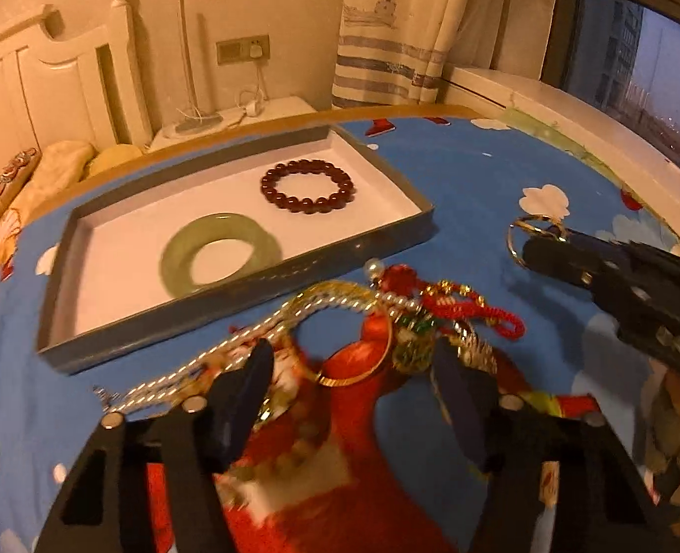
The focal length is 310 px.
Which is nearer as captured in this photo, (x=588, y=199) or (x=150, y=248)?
(x=150, y=248)

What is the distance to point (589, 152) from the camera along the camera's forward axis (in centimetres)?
31.2

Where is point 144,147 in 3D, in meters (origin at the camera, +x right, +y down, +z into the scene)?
(-0.632, -0.405, 0.770)

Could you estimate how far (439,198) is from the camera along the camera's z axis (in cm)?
26.2

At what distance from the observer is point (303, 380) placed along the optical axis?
0.502 ft

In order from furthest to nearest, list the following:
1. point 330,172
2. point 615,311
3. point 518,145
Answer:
point 518,145 → point 330,172 → point 615,311

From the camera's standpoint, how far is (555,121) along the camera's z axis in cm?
34.6

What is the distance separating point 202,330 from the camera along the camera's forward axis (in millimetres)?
171

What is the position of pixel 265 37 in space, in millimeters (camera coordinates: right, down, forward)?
(-255, -777, 756)

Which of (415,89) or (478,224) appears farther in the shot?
(415,89)

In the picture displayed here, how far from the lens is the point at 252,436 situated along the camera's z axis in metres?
0.132

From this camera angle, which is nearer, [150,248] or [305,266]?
[305,266]

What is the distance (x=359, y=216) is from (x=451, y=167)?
5.66 inches

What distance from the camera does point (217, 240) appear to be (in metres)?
0.218

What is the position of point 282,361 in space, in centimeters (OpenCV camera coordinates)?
(-3.2, 4.6, 16.0)

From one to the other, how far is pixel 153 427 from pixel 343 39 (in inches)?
35.32

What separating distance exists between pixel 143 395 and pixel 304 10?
110.7 centimetres

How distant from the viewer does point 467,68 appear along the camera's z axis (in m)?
0.519

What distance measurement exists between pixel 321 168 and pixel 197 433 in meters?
0.256

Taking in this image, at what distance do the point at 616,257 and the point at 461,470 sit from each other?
126 mm

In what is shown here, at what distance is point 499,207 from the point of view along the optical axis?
25.7 centimetres

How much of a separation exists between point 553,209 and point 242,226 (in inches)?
11.89

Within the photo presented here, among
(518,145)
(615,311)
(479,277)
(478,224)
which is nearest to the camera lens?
(615,311)
